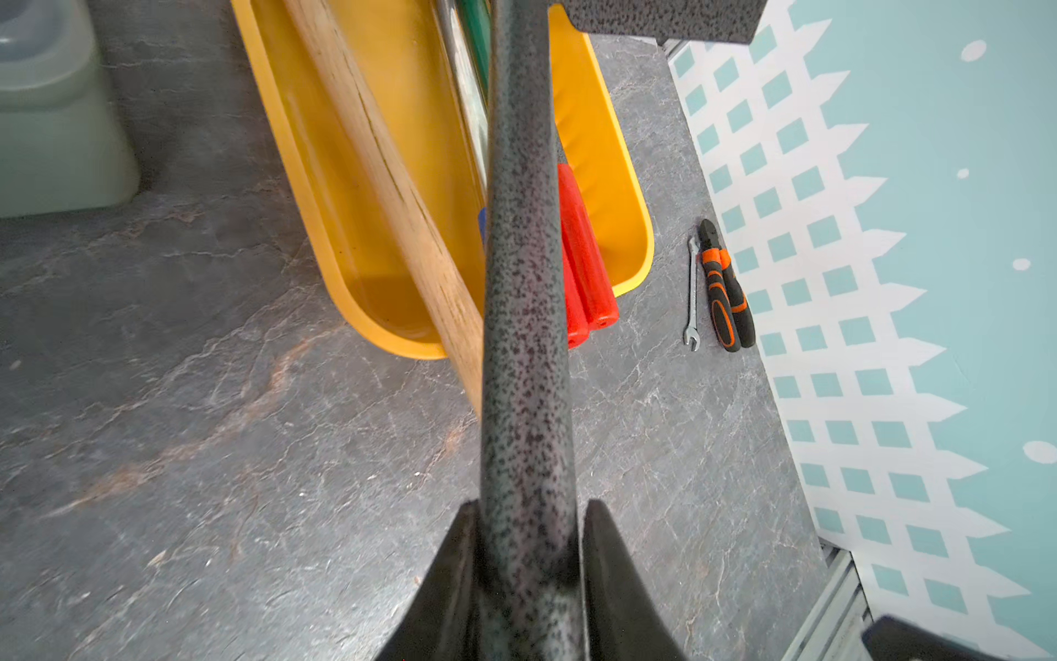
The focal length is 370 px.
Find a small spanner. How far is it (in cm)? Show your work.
Location: (691, 338)
Opposite edges: (691, 348), (692, 234)
Apparent size = √((692 − 691)² + (348 − 234)²) = 114 px
Physical size ≈ 13.6 cm
Distance = focal length × physical size ÷ apparent size = 370 × 13.6 ÷ 114 = 44.1 cm
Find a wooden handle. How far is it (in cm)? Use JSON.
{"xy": [431, 265], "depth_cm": 19.3}
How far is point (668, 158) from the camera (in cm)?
47.6
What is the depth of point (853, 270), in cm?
44.6
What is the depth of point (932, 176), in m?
0.378
